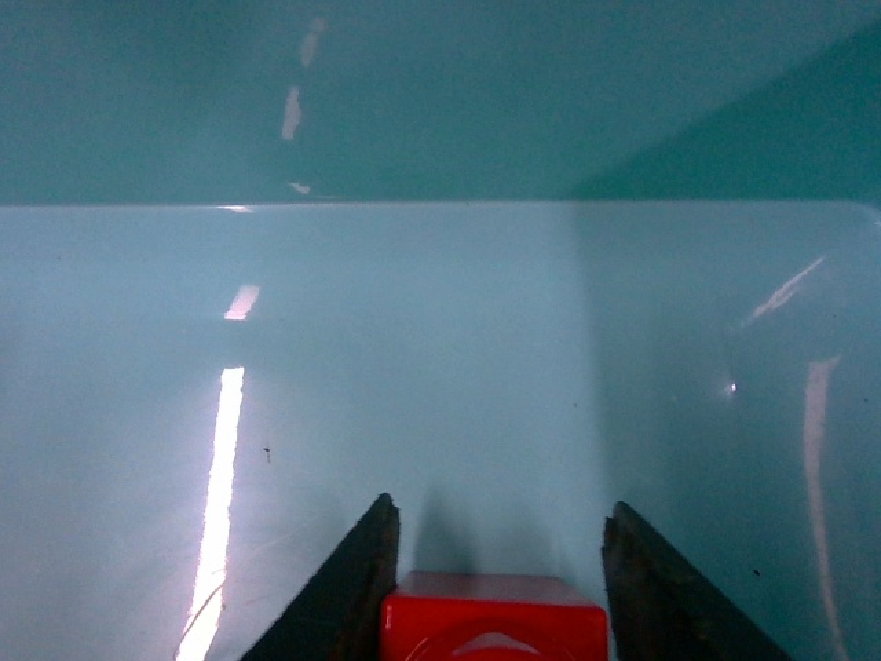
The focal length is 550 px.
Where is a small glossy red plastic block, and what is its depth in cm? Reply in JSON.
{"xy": [438, 616], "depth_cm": 7.8}
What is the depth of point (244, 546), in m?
0.112
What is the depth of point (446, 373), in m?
0.120
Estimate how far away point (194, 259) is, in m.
0.129
